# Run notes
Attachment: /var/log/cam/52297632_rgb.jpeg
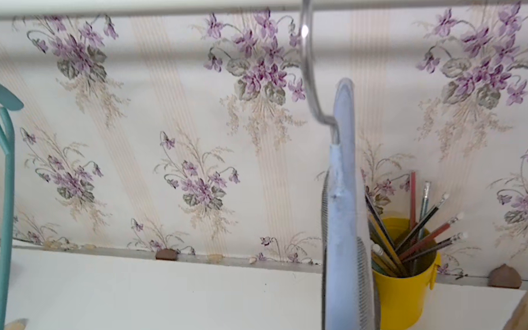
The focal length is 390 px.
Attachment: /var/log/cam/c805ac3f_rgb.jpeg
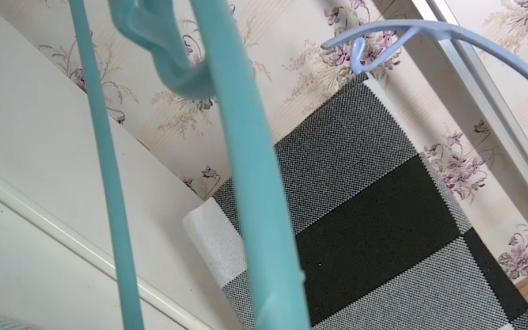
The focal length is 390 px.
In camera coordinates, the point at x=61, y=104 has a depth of 475 millimeters.
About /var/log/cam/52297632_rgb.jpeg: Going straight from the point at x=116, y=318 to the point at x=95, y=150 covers 227 millimeters.
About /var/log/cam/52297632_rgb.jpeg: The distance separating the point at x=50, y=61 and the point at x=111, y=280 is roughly 300 millimeters.
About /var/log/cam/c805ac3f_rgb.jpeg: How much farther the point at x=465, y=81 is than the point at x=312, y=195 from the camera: 114 millimeters.
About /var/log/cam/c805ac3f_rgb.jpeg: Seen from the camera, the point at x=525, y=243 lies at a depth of 611 millimeters.
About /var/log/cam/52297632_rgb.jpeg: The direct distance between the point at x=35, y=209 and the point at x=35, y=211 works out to 4 millimeters.
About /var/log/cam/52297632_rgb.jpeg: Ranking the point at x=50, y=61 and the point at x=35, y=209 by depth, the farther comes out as the point at x=35, y=209.
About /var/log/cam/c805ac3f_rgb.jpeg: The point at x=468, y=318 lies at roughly 270 millimeters from the camera.
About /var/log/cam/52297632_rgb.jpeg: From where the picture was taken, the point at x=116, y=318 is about 560 millimeters away.
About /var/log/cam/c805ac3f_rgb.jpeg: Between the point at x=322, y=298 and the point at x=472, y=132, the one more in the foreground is the point at x=322, y=298.
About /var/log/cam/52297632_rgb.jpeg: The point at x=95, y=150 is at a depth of 578 millimeters.
